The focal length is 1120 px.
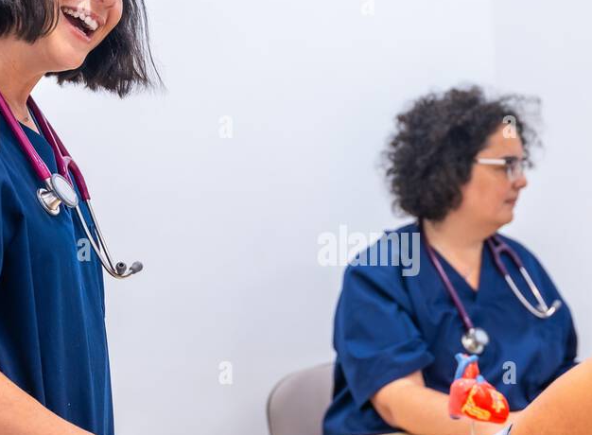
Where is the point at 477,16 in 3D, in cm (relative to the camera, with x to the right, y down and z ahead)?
(59, -66, 369)

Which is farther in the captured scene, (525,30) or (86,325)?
(525,30)

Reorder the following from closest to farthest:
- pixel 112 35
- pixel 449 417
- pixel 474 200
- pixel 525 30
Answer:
pixel 112 35 → pixel 449 417 → pixel 474 200 → pixel 525 30

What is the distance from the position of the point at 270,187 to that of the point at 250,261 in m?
0.22

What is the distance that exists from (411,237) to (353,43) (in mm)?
796

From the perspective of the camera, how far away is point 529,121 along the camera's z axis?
320 cm

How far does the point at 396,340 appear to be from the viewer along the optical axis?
2.66 meters

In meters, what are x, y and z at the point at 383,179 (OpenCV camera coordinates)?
(0.26, -0.11, 3.37)

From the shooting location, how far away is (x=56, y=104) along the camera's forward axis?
115 inches

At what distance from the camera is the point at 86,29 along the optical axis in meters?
1.63

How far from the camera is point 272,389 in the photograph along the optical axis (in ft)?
10.0

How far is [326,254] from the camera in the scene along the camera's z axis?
3.37 m

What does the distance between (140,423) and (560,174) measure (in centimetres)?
147

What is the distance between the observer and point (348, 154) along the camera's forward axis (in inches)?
134

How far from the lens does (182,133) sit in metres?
3.12

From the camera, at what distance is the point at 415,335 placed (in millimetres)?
2677

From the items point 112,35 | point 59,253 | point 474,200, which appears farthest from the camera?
point 474,200

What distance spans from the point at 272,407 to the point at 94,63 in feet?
4.34

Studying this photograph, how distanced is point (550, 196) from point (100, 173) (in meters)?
1.40

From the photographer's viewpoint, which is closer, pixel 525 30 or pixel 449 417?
pixel 449 417

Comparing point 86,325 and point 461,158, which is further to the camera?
point 461,158

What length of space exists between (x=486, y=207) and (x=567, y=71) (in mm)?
760

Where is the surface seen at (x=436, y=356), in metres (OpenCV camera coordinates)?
(0.35, 0.34, 2.73)
